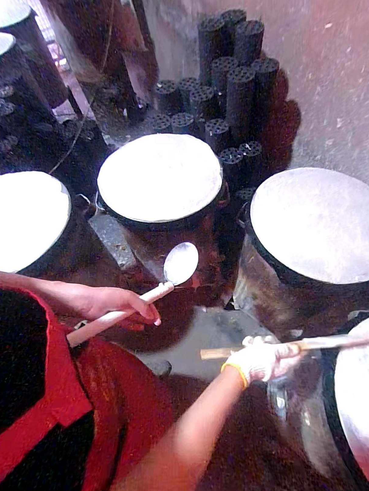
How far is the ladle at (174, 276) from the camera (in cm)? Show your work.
Opposite edges: (73, 347), (196, 247)
Actual size ≈ 29.7 cm
Size in pixels = √((196 − 73)² + (347 − 247)²) = 159 px
Focal length ≈ 240 px
Depth = focal length × actual size ÷ size in pixels = 240 × 29.7 ÷ 159 = 44.8 cm
